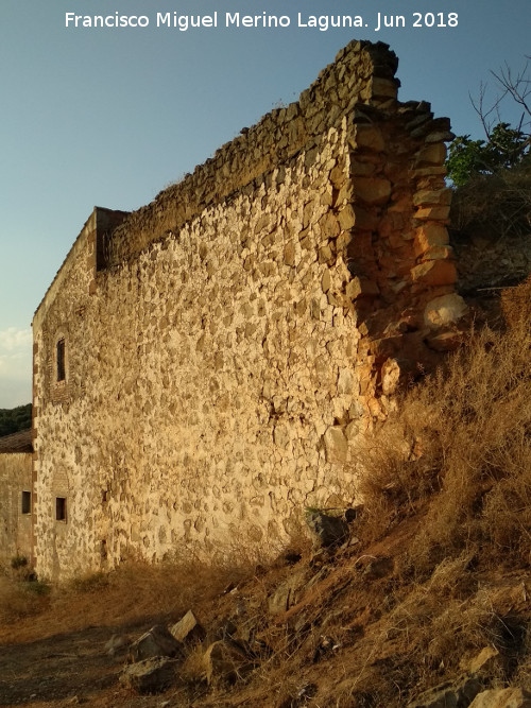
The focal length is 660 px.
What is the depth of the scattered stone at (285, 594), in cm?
410.2
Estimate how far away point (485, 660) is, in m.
2.592
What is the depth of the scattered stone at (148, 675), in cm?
388.2
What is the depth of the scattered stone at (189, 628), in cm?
431.6
